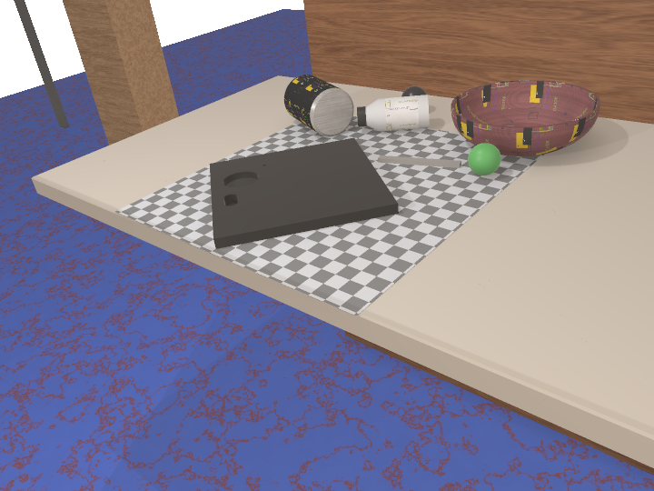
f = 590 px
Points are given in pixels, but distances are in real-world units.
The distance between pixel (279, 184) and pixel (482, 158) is 25.4 cm.
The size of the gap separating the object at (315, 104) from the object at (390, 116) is 0.6 cm.
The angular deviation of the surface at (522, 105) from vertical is 40 deg.
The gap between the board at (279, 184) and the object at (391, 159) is 1.6 cm.
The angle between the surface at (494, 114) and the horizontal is 42 deg.
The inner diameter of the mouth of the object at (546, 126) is 18.2 cm.
